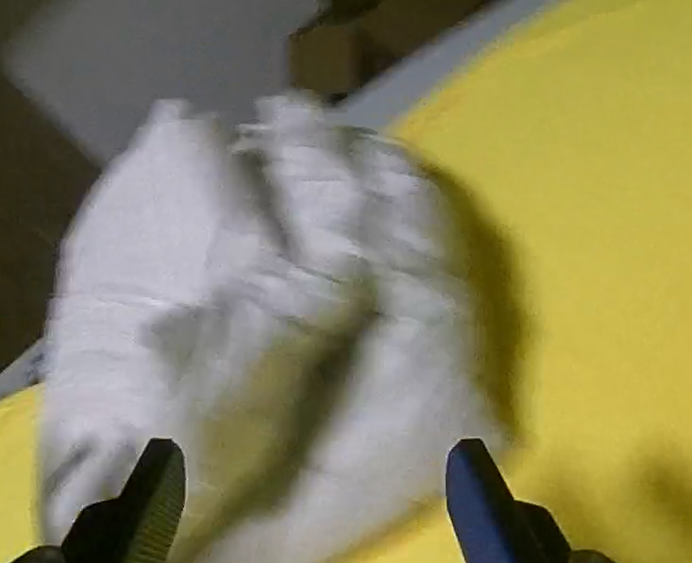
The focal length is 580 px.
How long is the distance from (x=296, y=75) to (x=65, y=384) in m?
1.409

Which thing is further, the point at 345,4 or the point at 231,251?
the point at 345,4

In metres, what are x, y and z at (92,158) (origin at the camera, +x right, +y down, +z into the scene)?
(-0.968, -0.483, 2.056)

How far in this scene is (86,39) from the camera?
180.3cm

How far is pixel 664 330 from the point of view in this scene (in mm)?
275

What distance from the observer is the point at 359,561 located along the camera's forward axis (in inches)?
10.62

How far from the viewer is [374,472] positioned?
0.874 ft

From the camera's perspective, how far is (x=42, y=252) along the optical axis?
57.38 inches

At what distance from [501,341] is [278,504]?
0.158 m

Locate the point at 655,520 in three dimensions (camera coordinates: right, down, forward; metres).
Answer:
(0.135, 0.101, 0.210)

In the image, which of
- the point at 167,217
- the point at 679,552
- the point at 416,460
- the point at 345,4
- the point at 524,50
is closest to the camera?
the point at 679,552

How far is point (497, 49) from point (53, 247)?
137.5 centimetres

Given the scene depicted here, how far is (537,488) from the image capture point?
0.835ft

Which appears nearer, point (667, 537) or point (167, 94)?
point (667, 537)

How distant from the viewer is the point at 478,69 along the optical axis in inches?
23.44

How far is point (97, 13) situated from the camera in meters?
1.755

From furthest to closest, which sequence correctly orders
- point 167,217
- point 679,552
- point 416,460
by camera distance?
point 167,217 > point 416,460 > point 679,552

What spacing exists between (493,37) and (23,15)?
71.58 inches

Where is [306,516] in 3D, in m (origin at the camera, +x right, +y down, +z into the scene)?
(-0.019, 0.116, 0.273)

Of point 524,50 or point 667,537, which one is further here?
point 524,50

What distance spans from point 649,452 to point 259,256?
21.3 centimetres

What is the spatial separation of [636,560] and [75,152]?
2.167m

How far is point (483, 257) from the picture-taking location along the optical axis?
15.37 inches
